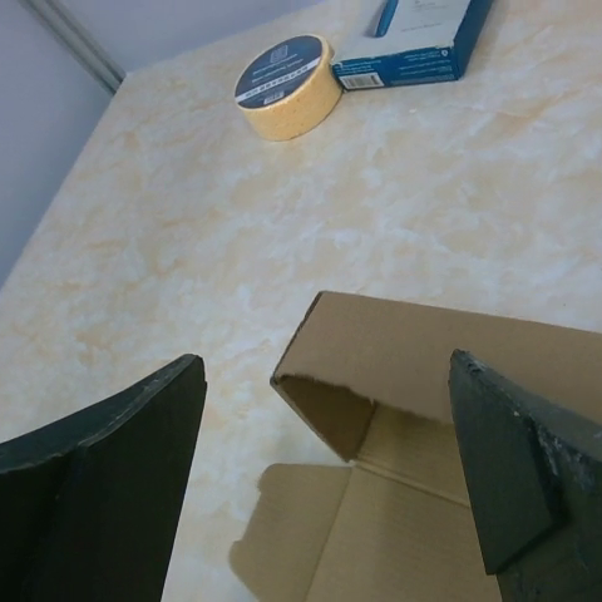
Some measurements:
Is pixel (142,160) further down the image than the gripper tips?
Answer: No.
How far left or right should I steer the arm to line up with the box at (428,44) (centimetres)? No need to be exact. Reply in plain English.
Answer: Lining my fingers up with the box at (428,44) takes a sideways move of 8 cm to the right.
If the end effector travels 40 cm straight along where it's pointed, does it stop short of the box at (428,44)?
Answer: no
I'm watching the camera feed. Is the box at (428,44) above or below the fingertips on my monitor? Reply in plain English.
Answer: In the photo, the box at (428,44) is above the fingertips.
